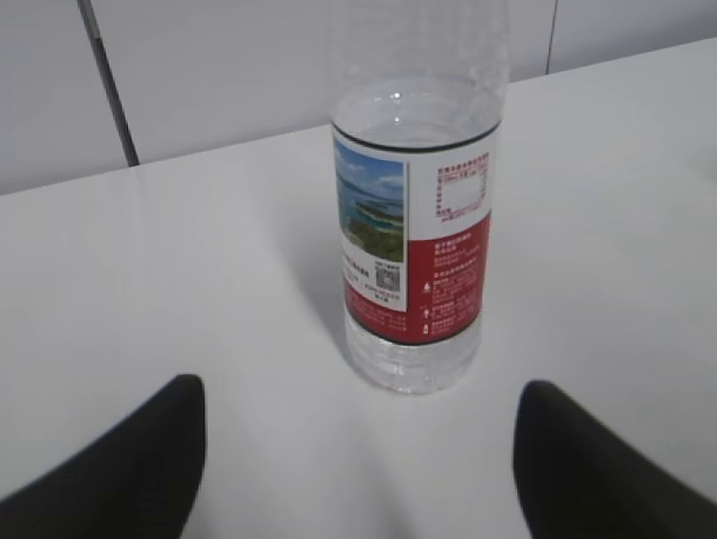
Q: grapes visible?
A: nope
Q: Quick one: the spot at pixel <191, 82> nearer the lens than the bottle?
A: nope
